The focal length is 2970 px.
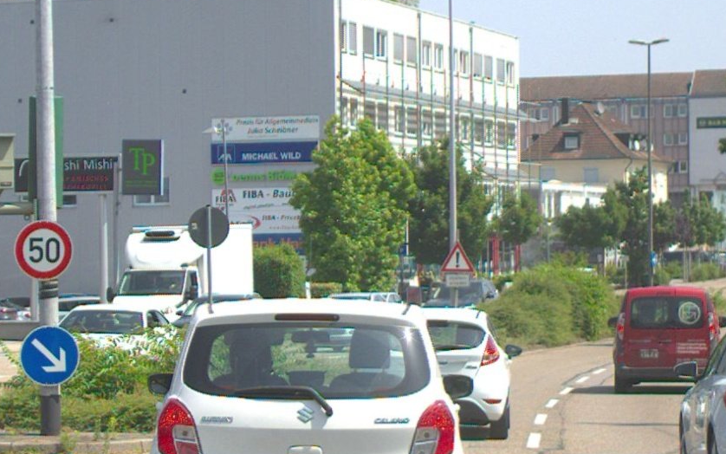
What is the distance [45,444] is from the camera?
2831 centimetres

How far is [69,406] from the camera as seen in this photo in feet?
102

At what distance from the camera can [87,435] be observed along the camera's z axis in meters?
28.9

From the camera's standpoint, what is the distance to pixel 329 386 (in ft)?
47.7

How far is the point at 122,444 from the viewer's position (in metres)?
28.8
